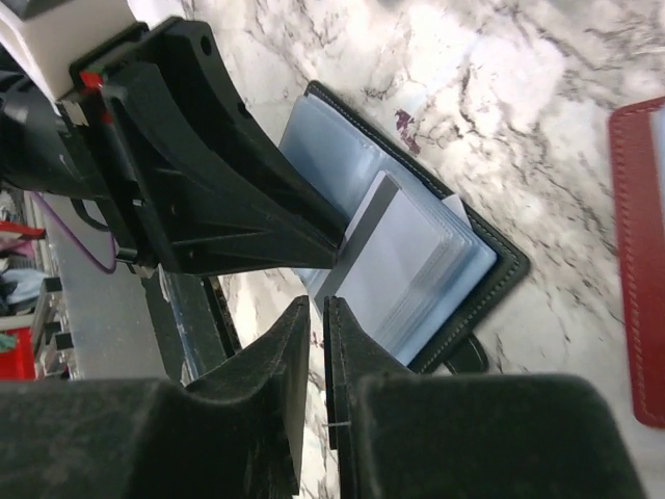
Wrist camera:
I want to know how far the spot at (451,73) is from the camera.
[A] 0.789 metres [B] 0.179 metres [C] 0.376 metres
B
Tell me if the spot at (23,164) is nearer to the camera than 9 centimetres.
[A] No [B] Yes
A
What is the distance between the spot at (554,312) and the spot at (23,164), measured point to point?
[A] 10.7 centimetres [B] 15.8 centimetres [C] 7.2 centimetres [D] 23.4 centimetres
D
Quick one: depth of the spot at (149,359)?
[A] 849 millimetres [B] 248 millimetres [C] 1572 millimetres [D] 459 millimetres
D
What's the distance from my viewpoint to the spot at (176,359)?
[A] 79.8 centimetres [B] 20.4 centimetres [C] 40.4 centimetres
C
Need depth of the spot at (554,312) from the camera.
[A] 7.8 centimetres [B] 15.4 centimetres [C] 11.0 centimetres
B
